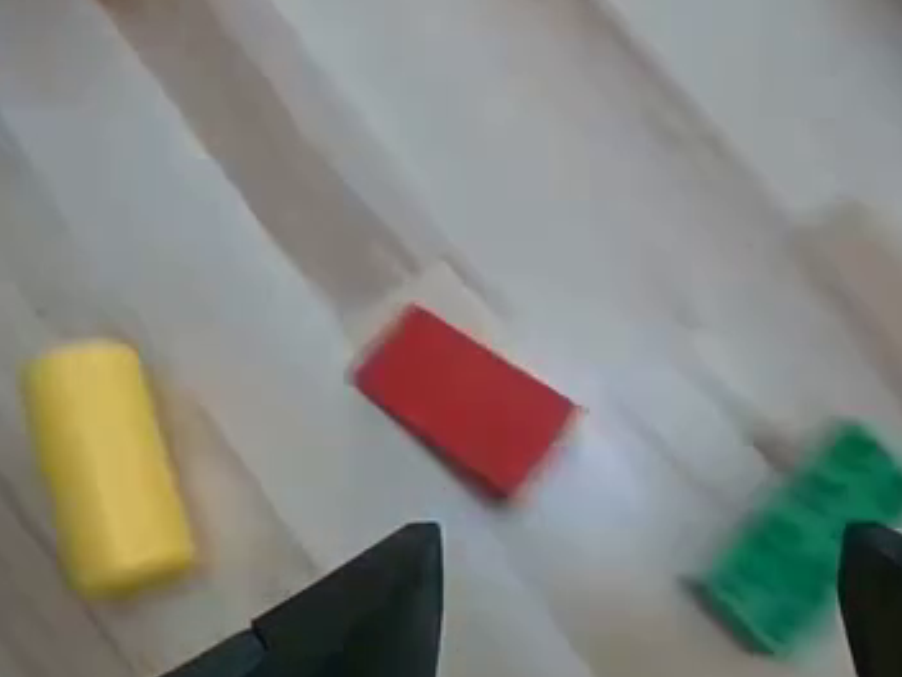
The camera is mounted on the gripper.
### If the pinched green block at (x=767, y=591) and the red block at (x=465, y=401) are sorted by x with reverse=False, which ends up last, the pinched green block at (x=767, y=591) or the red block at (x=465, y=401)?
the pinched green block

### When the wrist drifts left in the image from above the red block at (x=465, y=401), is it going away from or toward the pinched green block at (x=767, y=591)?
away from

